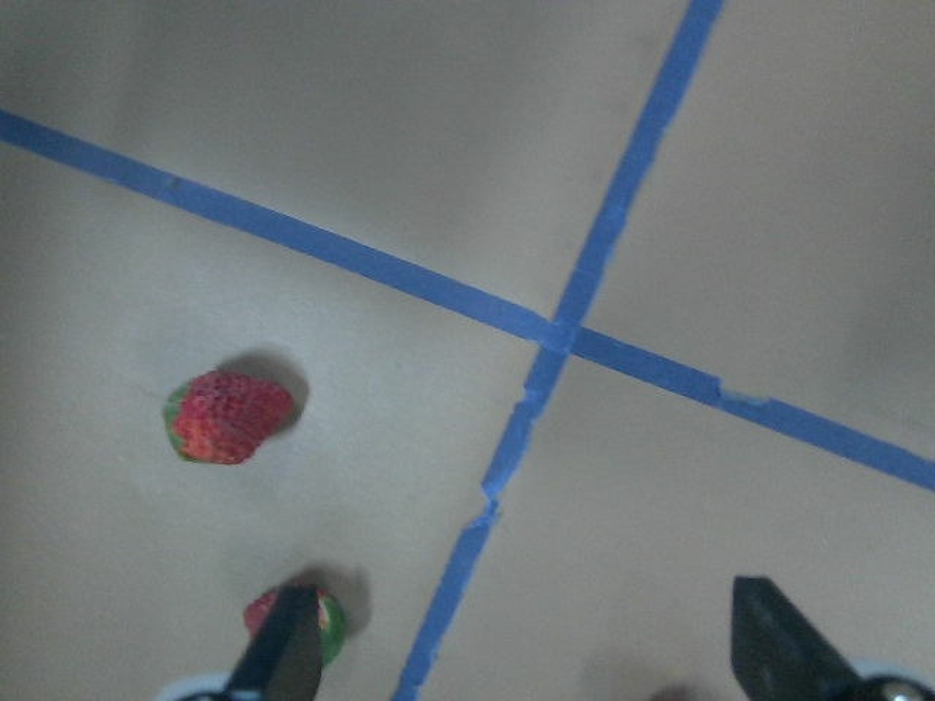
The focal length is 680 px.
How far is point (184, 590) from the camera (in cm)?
25.9
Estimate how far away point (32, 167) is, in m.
0.23
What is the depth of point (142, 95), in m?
0.22
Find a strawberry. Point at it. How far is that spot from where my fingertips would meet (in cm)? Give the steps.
Where the fingertips would meet: pixel (521, 596), depth ≈ 16.0 cm
Strawberry: pixel (219, 416), depth ≈ 21.2 cm
Forward = object depth - fingertip depth = 21.2 - 16.0 = 5.2 cm
Right of the fingertips ≈ -9.0 cm
Down from the fingertips ≈ -3.8 cm
Distance = √(forward² + right² + down²) = √(5.2² + (-9.0)² + (-3.8)²) = 11.1 cm
